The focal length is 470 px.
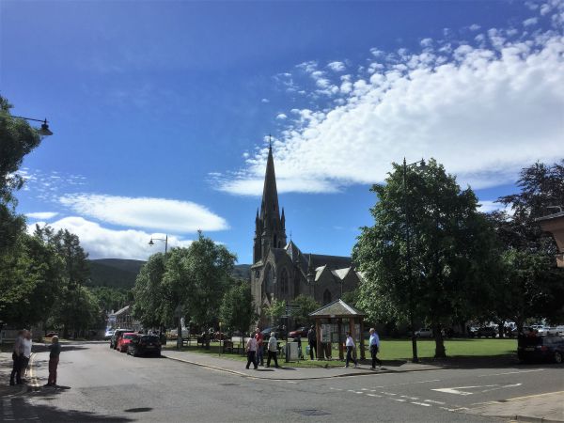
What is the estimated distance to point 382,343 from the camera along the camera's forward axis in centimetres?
4928

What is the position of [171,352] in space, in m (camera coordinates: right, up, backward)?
(-8.62, -10.97, -36.72)

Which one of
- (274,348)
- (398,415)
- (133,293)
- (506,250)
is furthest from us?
(133,293)

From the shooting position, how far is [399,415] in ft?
34.3

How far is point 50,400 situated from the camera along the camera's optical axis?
13.0 metres

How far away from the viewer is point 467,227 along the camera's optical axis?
27625mm

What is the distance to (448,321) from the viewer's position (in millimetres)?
27344

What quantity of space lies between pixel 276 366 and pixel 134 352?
45.2 feet

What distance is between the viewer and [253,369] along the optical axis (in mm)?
21703

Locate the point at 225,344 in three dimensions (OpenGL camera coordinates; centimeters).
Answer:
(-411, -961, -3400)

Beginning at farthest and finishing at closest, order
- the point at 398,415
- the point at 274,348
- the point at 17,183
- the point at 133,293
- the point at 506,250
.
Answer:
the point at 133,293 → the point at 506,250 → the point at 274,348 → the point at 17,183 → the point at 398,415

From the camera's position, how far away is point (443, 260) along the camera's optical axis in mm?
26688

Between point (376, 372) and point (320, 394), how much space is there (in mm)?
7312

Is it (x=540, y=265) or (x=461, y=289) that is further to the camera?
(x=540, y=265)

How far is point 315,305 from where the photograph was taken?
69.4 meters

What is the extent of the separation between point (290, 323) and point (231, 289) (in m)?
39.7

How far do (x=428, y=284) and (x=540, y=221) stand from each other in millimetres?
9633

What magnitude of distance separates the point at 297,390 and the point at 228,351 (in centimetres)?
1990

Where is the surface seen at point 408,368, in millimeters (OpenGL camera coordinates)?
(6014, -7445, -22375)

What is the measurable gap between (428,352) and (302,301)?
3829cm

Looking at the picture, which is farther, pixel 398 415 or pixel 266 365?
pixel 266 365

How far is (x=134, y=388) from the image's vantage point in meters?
15.3
